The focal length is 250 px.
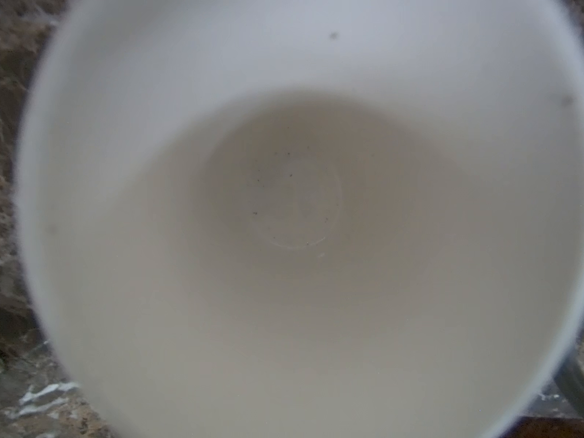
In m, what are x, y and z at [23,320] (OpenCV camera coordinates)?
(-0.165, 0.059, 0.149)

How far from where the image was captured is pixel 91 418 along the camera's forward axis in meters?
0.16

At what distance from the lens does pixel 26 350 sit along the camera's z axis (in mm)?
151

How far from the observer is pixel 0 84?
0.438 feet

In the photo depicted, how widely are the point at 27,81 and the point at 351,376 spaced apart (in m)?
0.21

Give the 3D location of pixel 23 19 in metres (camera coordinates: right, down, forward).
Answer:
(-0.145, -0.101, 0.130)

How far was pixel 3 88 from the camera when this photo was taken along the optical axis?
13.4cm

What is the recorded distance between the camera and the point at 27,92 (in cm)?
13.5

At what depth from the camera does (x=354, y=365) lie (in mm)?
58

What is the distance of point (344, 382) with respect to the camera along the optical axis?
7.2 cm

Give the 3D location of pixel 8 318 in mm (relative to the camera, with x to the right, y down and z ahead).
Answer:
(-174, 57, 148)

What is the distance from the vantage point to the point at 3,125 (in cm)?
13.6

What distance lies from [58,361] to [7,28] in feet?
0.60

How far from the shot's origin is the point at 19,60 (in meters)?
0.13
